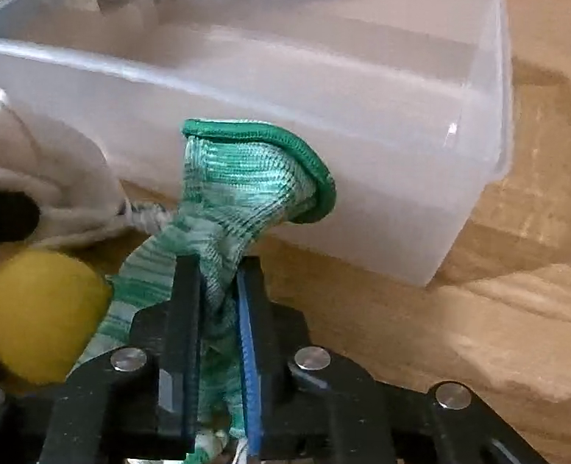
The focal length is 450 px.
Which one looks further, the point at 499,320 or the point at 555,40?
the point at 555,40

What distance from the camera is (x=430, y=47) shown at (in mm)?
247

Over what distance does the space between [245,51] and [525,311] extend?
8.98 inches

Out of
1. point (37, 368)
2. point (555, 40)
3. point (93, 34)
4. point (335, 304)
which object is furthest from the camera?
point (555, 40)

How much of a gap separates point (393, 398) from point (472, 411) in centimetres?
1.5

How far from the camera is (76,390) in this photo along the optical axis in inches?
2.67

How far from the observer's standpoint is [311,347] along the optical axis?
3.40 inches

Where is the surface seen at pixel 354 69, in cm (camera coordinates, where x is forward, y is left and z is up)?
(26.8, -4.5, 9.9)

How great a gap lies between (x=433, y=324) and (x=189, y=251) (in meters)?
0.101

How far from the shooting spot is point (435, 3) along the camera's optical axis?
0.224 metres

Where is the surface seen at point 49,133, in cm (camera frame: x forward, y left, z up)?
(14.8, 8.6, 3.5)

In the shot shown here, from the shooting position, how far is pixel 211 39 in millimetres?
292

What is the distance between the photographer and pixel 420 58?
256 mm

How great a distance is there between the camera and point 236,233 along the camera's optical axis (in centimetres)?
12.1

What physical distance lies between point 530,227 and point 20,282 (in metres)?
0.212

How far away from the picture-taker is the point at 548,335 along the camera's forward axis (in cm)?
16.2

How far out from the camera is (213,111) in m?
0.145

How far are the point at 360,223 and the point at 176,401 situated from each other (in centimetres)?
10.5

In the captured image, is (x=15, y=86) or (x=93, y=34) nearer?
(x=15, y=86)

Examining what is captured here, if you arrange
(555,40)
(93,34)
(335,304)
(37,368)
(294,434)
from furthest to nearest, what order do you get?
(555,40) → (93,34) → (335,304) → (37,368) → (294,434)

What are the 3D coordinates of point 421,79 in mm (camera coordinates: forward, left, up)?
(262, -87, 91)

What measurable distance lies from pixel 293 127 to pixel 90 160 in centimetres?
8.5

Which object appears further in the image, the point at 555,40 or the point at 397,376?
the point at 555,40
